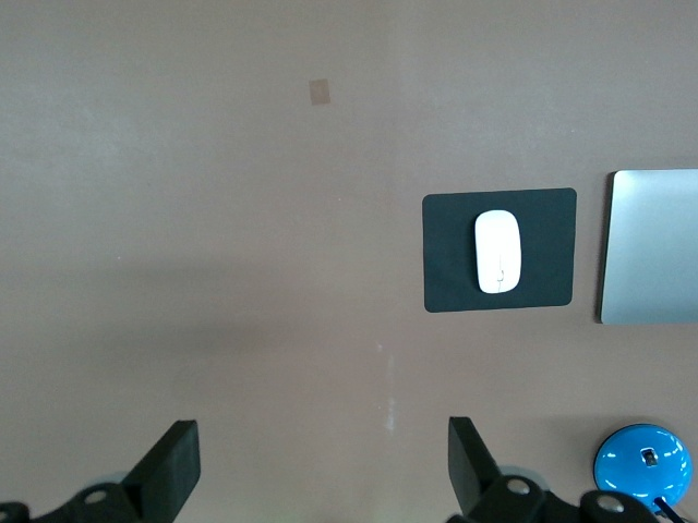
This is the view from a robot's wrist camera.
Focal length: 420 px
In the real scene, point (260, 423) and point (43, 451) are separated by 32.3 centimetres, point to point.
Of the two, point (43, 451) and point (269, 16), the farther is point (43, 451).
For point (260, 423) versus point (170, 441), closer to the camera is point (170, 441).
The image puts point (616, 162) at a depth of 55.2 centimetres.
The range from the camera to point (244, 314) is 58.2 centimetres.
Measured point to point, point (358, 104) and point (616, 162) are 34.8 centimetres apart.
